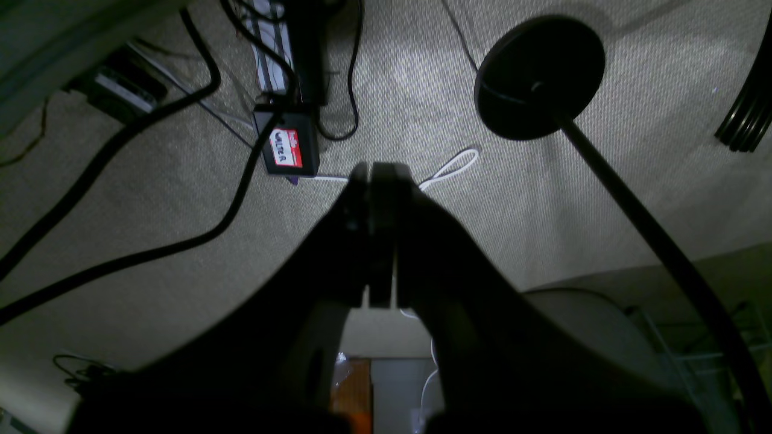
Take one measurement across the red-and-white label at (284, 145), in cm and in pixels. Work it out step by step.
Real size ≈ 7.0 cm
Edges: (282, 129), (288, 166)
Size in the image = √((288 - 282)² + (166 - 129)²) = 37 px
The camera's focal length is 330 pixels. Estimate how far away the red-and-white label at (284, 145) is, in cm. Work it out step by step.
Depth = focal length · real size / size in the image = 330 · 7.0 / 37 = 62.4 cm
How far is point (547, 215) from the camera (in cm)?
82.5
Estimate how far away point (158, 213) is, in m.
0.781
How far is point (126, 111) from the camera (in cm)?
59.5
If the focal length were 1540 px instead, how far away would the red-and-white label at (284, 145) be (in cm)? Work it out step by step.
Depth = focal length · real size / size in the image = 1540 · 7.0 / 37 = 291.4 cm
